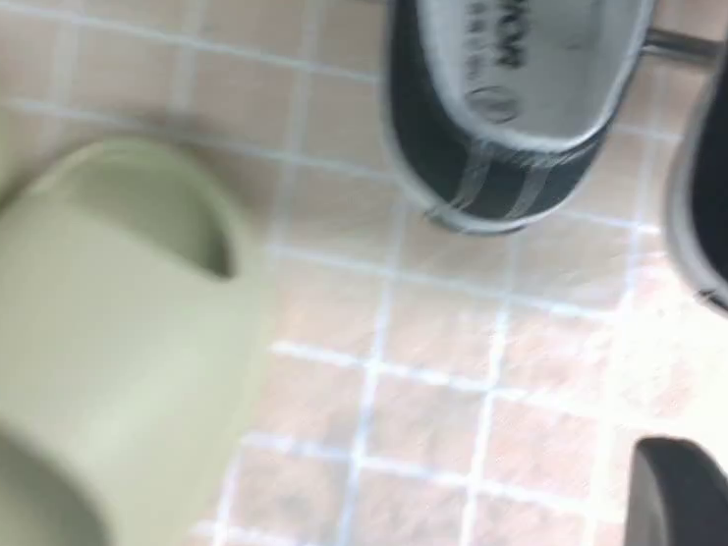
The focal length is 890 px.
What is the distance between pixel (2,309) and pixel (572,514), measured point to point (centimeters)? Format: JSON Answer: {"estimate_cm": 23}
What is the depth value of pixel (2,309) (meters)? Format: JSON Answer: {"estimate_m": 0.29}
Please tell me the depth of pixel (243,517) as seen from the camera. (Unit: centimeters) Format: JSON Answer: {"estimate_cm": 36}
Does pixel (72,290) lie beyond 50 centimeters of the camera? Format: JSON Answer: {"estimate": false}
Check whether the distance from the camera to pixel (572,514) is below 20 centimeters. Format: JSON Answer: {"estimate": false}
